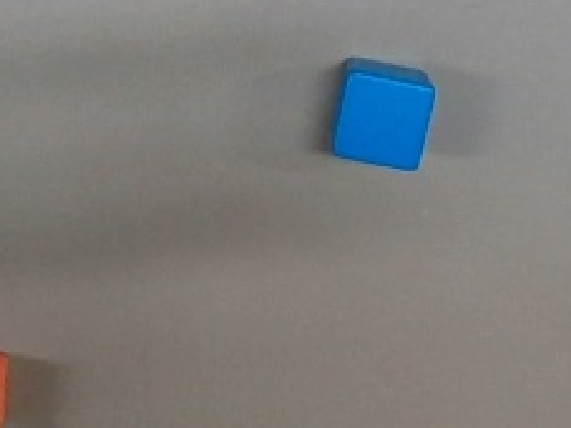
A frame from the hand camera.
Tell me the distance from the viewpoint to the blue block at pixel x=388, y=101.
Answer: 538 millimetres
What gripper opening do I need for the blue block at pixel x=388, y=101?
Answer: 50 millimetres
